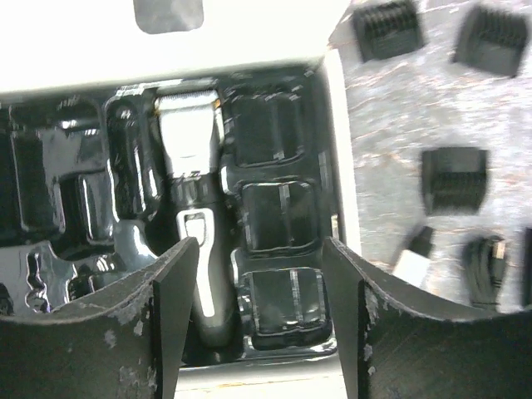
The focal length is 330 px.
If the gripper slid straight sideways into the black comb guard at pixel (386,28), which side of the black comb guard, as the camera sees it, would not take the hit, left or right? Right.
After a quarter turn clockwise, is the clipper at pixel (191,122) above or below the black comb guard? Above.
